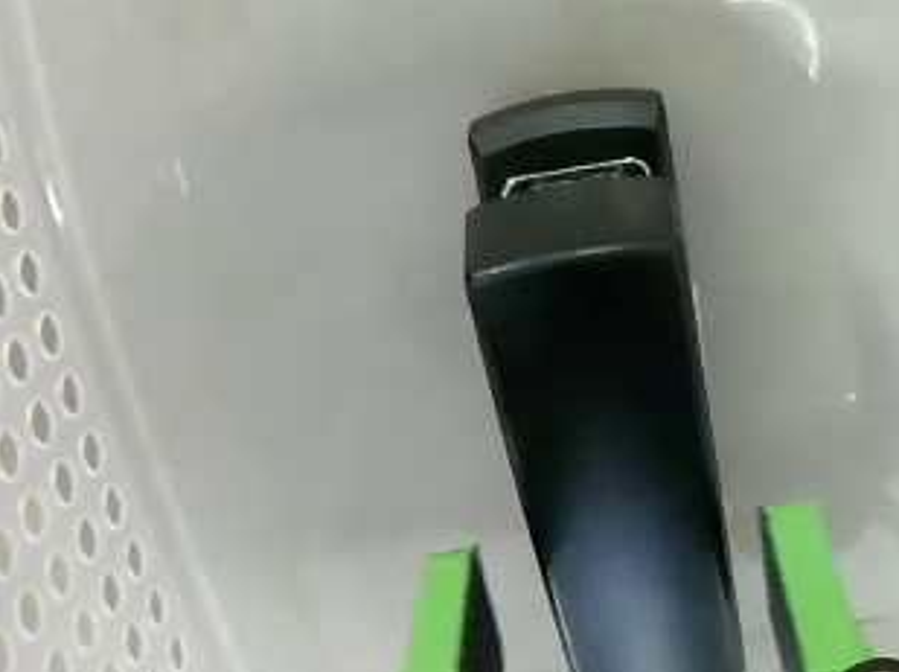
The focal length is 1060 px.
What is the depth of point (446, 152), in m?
0.176
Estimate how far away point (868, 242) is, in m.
0.182
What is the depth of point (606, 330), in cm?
13.1
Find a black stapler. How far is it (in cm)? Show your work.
Location: (615, 432)
Edge pixels: (506, 448), (708, 419)
Apparent size = sqrt((708 - 506)**2 + (448 - 419)**2) = 204 px
Actual size ~ 2.7 cm
Distance from the camera = focal length * actual size / apparent size = 1060 * 2.7 / 204 = 14.0 cm
